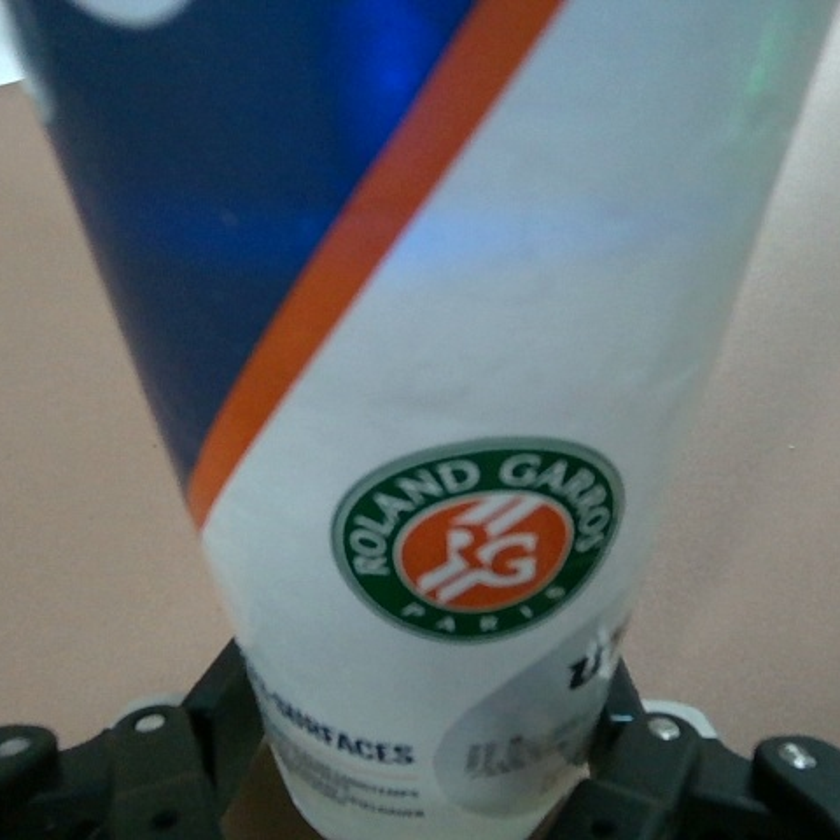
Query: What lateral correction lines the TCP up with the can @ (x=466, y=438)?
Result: Right: 10 millimeters
